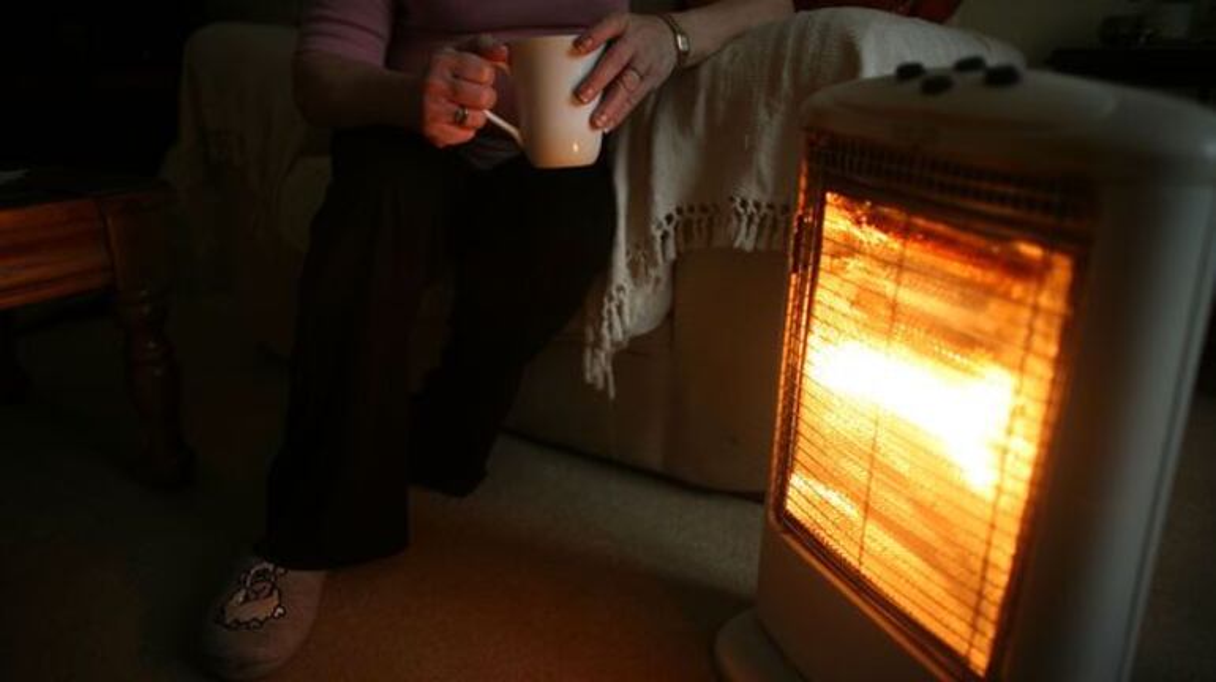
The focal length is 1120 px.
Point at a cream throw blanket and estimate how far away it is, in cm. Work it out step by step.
Position in the image: (736, 152)
Edge pixels: (585, 351), (885, 13)
Apparent size = √((885 - 585)² + (351 - 13)²) = 452 px
Physical size ≈ 50.2 cm
Distance = focal length · physical size / apparent size = 1120 · 50.2 / 452 = 124.4 cm
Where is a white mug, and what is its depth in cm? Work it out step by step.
Position in the image: (551, 101)
Edge pixels: (540, 37), (562, 166)
Apparent size = √((562 - 540)² + (166 - 37)²) = 131 px
Physical size ≈ 12.2 cm
Distance = focal length · physical size / apparent size = 1120 · 12.2 / 131 = 104.3 cm
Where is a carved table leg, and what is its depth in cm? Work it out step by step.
Position in the image: (149, 332)
Edge pixels: (130, 196), (168, 487)
Apparent size = √((168 - 130)² + (487 - 196)²) = 293 px
Physical size ≈ 36.4 cm
Distance = focal length · physical size / apparent size = 1120 · 36.4 / 293 = 139.1 cm
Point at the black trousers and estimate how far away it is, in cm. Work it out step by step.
Position in the image: (375, 314)
Edge pixels: (296, 567), (514, 160)
Apparent size = √((514 - 296)² + (567 - 160)²) = 462 px
Physical size ≈ 50.4 cm
Distance = focal length · physical size / apparent size = 1120 · 50.4 / 462 = 122.2 cm
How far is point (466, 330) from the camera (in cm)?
138.0
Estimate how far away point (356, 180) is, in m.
1.190
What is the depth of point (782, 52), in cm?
119.8
